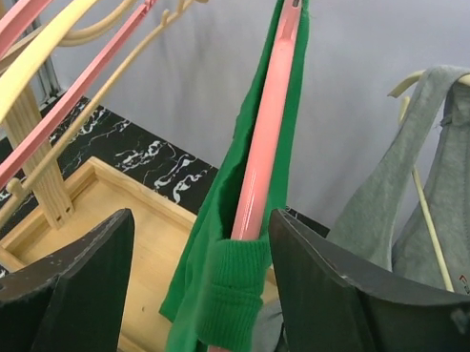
Operator: Where should a robot be, right or left of the grey cloth at x=362, y=230, to push it away from the side edge of the picture it's nearest?
Robot: Right.
Operator: Stitching this image onto the left end of a panorama, would the grey cloth at x=362, y=230 sit nearer the stitch line than the far edge?
Robot: Yes.
